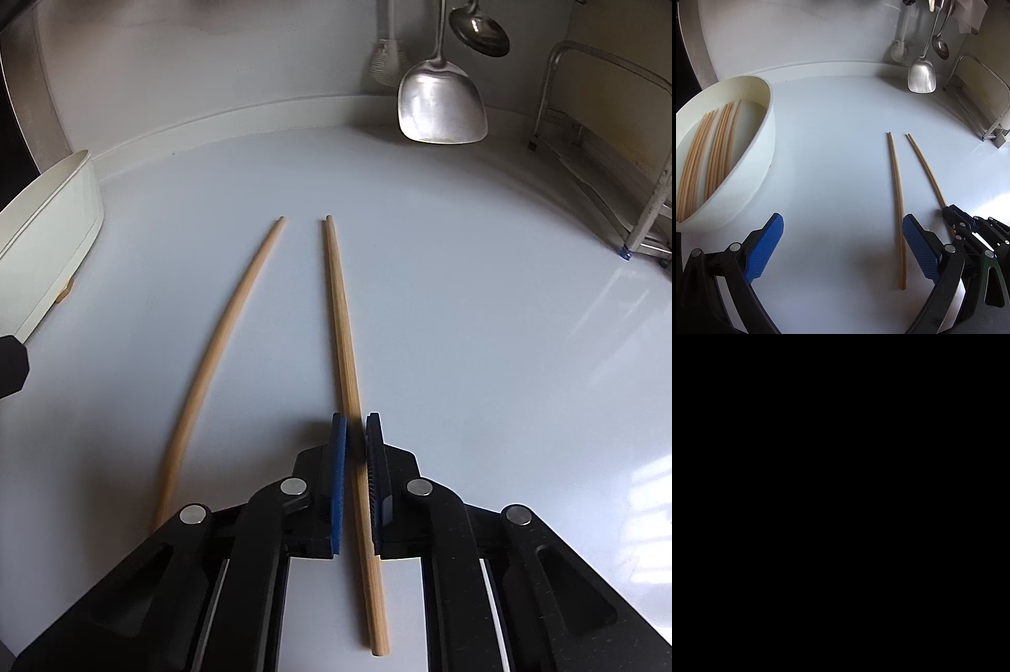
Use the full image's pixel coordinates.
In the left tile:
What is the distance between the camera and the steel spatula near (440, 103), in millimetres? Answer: Roughly 235mm.
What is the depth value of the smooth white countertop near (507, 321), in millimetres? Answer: Roughly 152mm.
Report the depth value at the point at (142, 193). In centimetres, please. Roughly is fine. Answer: Roughly 28cm.
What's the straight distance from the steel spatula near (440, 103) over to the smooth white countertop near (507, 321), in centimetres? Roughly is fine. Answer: Roughly 23cm.
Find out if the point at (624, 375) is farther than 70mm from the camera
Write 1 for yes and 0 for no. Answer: 1
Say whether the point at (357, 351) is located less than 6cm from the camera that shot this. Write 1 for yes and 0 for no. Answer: 0
